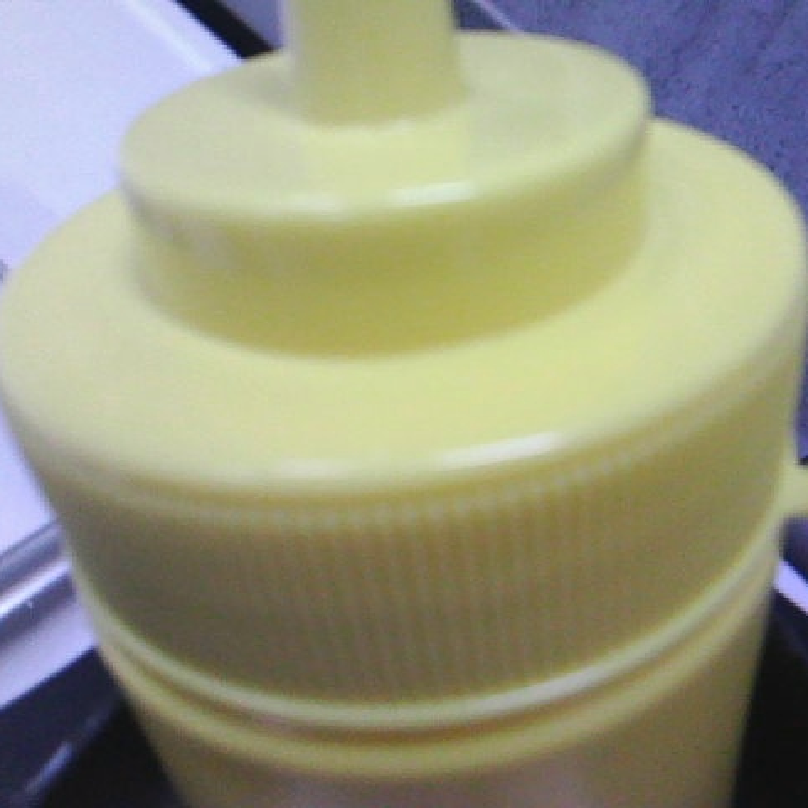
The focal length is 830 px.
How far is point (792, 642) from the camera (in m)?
0.08
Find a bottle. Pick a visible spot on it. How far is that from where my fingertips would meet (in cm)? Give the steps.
Where the fingertips would meet: pixel (485, 612), depth ≈ 11.7 cm
Bottle: pixel (399, 388), depth ≈ 5.8 cm
Ahead = object depth − fingertip depth = 5.8 − 11.7 = -5.9 cm
Right of the fingertips ≈ -0.8 cm
Down from the fingertips ≈ -3.2 cm
Total distance = √(ahead² + right² + down²) = √((-5.9)² + (-0.8)² + (-3.2)²) = 6.8 cm
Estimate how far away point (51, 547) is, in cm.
19.0
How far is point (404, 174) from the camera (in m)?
0.06
